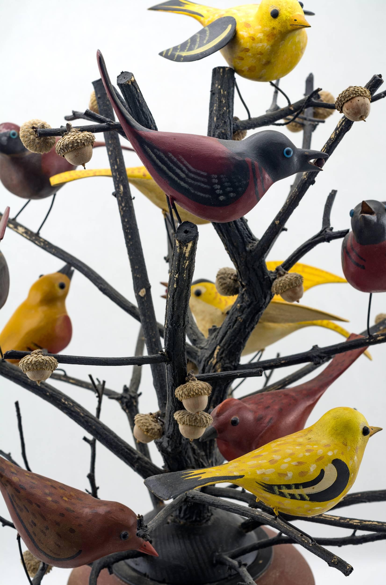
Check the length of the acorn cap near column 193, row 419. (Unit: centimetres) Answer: It comes to about 2 cm.
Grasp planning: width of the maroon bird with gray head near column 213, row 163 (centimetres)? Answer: About 4 cm, judging by the image.
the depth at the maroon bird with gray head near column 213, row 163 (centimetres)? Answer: Approximately 45 cm.
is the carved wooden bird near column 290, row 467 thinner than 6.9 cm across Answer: yes
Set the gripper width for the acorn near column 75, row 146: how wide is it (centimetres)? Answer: Approximately 2 cm.
